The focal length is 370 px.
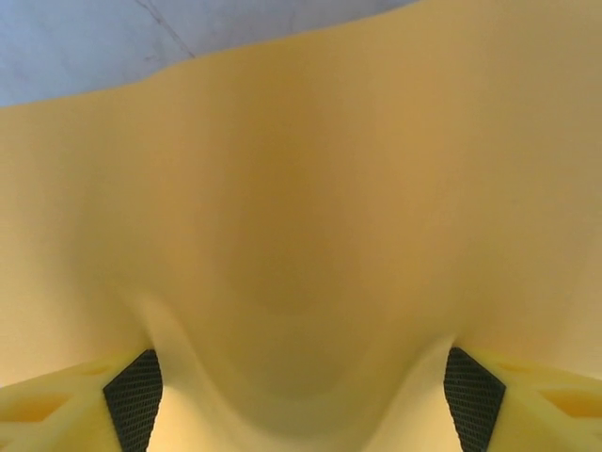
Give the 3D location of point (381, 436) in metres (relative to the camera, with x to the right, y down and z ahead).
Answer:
(0.024, 0.059, 0.103)

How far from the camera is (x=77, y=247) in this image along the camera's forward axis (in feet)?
0.259

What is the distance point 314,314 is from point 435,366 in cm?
3.5

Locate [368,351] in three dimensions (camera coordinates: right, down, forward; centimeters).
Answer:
(1.7, 3.0, 9.0)

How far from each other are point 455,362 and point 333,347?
0.029m

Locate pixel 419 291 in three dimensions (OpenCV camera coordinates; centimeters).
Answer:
(2.7, 1.4, 8.2)

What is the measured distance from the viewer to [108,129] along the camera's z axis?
2.69 inches

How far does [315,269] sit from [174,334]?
38 mm

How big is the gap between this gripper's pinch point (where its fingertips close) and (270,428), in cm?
2.4

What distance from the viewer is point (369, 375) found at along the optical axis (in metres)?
0.093

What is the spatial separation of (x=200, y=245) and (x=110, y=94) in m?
0.033

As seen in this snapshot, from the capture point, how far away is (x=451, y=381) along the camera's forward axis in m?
0.090

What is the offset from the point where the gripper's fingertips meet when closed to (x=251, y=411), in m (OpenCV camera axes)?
(-0.014, 0.014, 0.006)

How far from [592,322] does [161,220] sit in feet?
0.329

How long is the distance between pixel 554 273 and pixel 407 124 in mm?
48

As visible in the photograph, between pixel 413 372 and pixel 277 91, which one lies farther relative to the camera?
pixel 413 372

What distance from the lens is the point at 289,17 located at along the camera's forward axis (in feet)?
0.199

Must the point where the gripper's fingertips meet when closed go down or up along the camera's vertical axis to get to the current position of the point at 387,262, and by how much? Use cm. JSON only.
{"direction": "up", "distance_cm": 2.8}

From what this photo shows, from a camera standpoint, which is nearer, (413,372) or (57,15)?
(57,15)

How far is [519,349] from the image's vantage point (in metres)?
0.089

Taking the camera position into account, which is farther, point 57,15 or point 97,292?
point 97,292

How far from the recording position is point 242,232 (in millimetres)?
76

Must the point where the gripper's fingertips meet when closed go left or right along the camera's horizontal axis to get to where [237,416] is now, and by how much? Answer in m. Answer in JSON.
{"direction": "left", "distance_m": 0.018}

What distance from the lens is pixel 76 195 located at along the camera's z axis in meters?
0.074

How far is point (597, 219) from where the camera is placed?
75 millimetres
